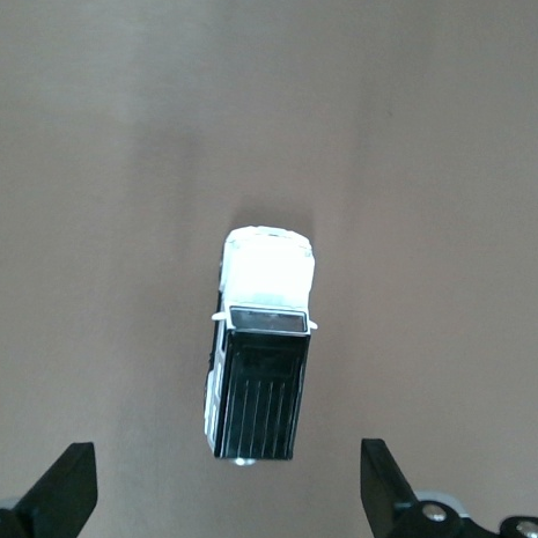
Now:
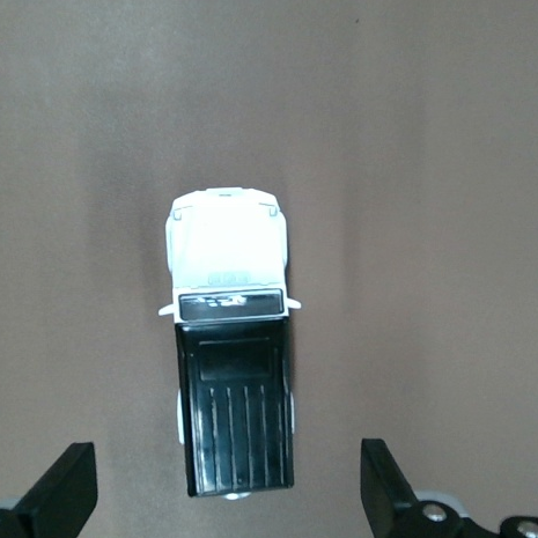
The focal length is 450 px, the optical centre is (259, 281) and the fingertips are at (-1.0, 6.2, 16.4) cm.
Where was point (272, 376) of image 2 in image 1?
[292, 377]
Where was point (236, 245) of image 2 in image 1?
[277, 275]
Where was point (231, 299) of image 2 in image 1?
[269, 315]
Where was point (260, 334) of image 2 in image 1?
[288, 346]
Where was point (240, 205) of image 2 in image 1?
[284, 244]
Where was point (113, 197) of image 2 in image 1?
[181, 218]
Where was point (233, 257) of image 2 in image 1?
[273, 283]
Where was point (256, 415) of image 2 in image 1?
[275, 404]
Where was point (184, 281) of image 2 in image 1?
[234, 296]
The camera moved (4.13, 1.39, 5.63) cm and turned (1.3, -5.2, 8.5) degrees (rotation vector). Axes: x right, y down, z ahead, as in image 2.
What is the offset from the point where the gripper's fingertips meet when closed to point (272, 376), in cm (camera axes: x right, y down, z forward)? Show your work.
Same point in image 1: (292, 377)
Lens distortion: small
Corrected for the turn = (292, 377) rotated by (-1.3, 5.2, -8.5) degrees = (348, 380)
Parallax in x = 348 − 272 = 76 px
Pixels from centre = 348 − 259 = 89 px
Depth = (focal length × move right − pixels from centre × move ahead) ÷ parallax = (450 × 4.13 − 89 × 5.63) ÷ 76 = (1858.5 − 501.07) ÷ 76 = 1357.43 ÷ 76 = 17.9 cm
Right of the camera = (x − centre x) × depth ÷ focal length = (272 − 259) × 17.9 ÷ 450 = 0.5 cm
Down from the camera = (y − centre y) × depth ÷ focal length = (376 − 281) × 17.9 ÷ 450 = 3.8 cm
Offset = (right, down, depth) − fingertips = (0.5, 3.8, 17.9) − (-1.0, 6.2, 16.4) = (1.5, -2.4, 1.5) cm
Would the fingertips close on that exact spot? no
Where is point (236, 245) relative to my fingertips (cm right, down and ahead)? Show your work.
Same point in image 1: (277, 275)
Lens distortion: small
Corrected for the turn = (277, 275) rotated by (-1.3, 5.2, -8.5) degrees = (318, 280)
Parallax in x = 318 − 236 = 82 px
Pixels from centre = 318 − 259 = 59 px
Depth = (focal length × move right − pixels from centre × move ahead) ÷ parallax = (450 × 4.13 − 59 × 5.63) ÷ 82 = (1858.5 − 332.17) ÷ 82 = 1526.33 ÷ 82 = 18.6 cm
Right of the camera = (x − centre x) × depth ÷ focal length = (236 − 259) × 18.6 ÷ 450 = -1.0 cm
Down from the camera = (y − centre y) × depth ÷ focal length = (245 − 281) × 18.6 ÷ 450 = -1.5 cm
Offset = (right, down, depth) − fingertips = (-1.0, -1.5, 18.6) − (-1.0, 6.2, 16.4) = (0.0, -7.7, 2.2) cm
Would the fingertips close on that exact spot? no
